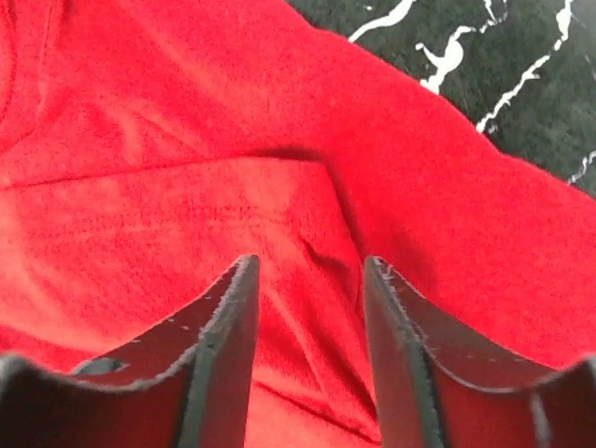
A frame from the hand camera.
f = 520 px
Query: Compute the depth of the shirt at 151,210 in camera coordinates. (Unit: cm) Digits only.
Result: 20.3
Query: I need the actual distance from the shirt at 151,210 to point 250,66, not the on-screen one. (Unit: cm) Digits only.
Result: 6.7
Query: Find the real distance, not the image one, between point 126,236 and point 483,343. (Unit: cm) Digits only.
Result: 15.7
Query: Camera-to-point 483,343 range? (Unit: cm) Digits only.
Result: 8.5
Query: Depth to point 315,378, please. (Unit: cm) Digits only.
Result: 19.3
Query: distance point 499,212 and point 315,378
(Unit: cm) Digits only.
Result: 8.8
